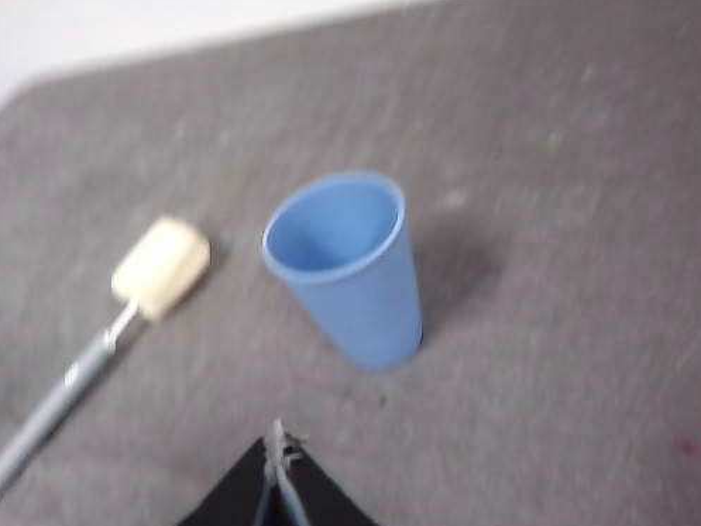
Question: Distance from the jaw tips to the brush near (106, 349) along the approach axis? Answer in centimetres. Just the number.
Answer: 36.1

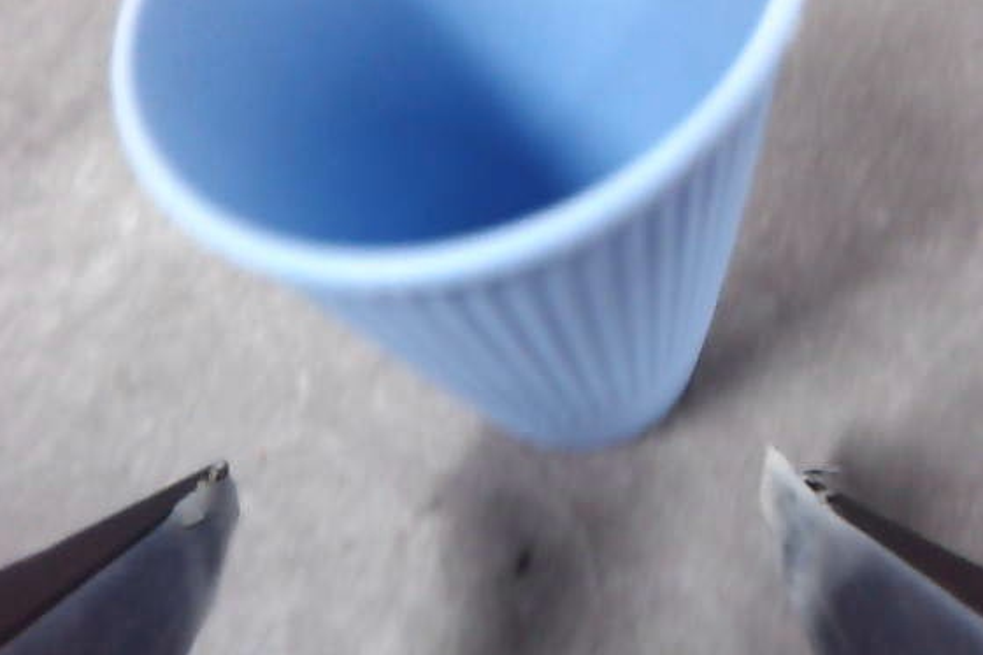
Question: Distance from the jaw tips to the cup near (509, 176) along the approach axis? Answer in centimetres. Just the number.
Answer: 5.6

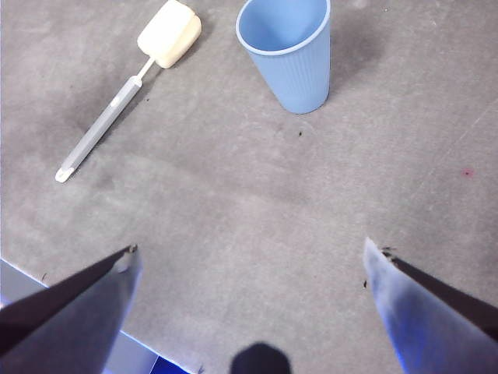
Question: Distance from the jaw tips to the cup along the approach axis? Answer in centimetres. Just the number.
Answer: 19.1

